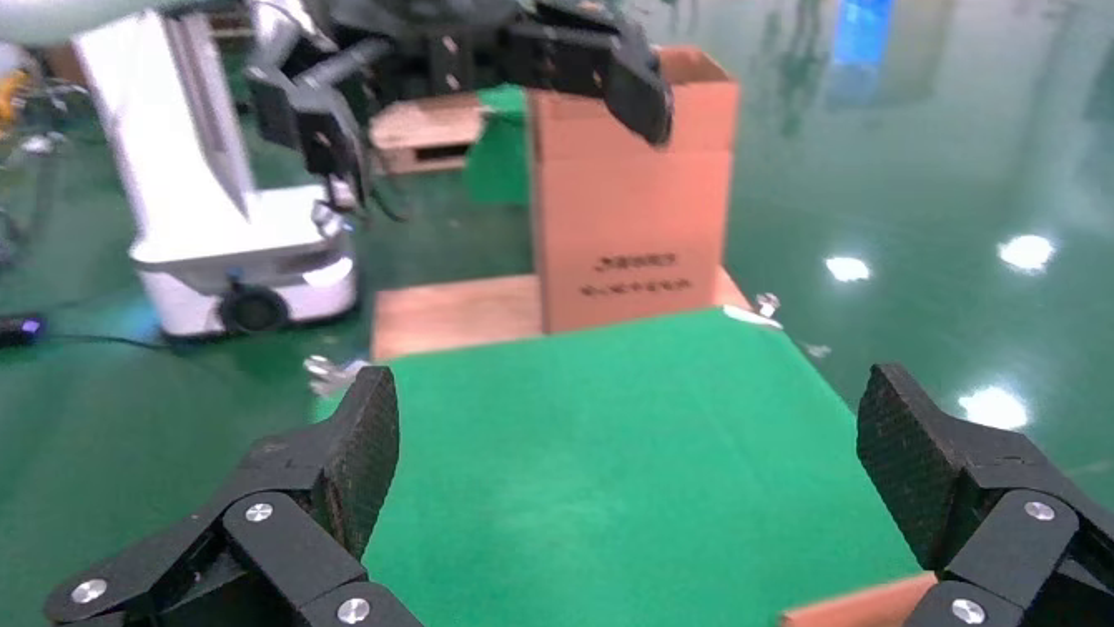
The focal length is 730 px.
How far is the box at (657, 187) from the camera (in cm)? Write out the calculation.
True size ≈ 41.9 cm
Endpoints: (532, 192), (728, 185)
Size in pixels = √((728 − 532)² + (192 − 185)²) = 196 px
Distance = focal length × true size / size in pixels = 730 × 41.9 / 196 = 156.1 cm
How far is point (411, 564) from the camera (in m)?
0.660
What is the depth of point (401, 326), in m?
2.315
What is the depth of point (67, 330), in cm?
241.7
